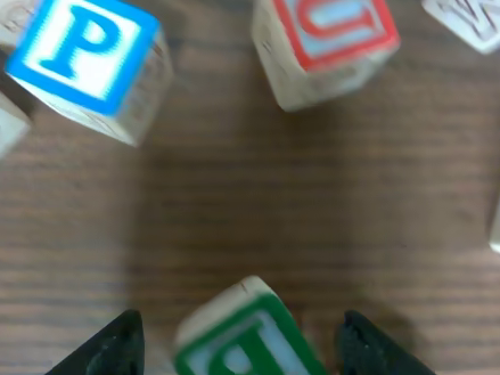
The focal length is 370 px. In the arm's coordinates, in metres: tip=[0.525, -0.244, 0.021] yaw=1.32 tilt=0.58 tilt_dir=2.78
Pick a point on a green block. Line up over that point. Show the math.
Green block: pixel (248, 365)
Going straight down, the gripper lands at: (233, 332)
Gap right in the image ≈ 0.002 m
Gap up in the image ≈ -0.005 m
Image right, in the arm's axes = (cos(yaw), sin(yaw)) = (cos(1.32), sin(1.32)) = (0.248, 0.969)
Image up, in the arm's axes = (-sin(yaw), cos(yaw)) = (-0.969, 0.248)
Move = gap right × image right + gap up × image up = 0.002 × (0.248, 0.969) + (-0.005) × (-0.969, 0.248) = (0.005, 0.001) m
Target = tip + move = (0.525, -0.244) + (0.005, 0.001) = (0.530, -0.243) m
Length of the move = √(0.005² + 0.001²) = 0.005 m
Lined up to begin with (within 0.02 m)? 0.005 < 0.02, so yes
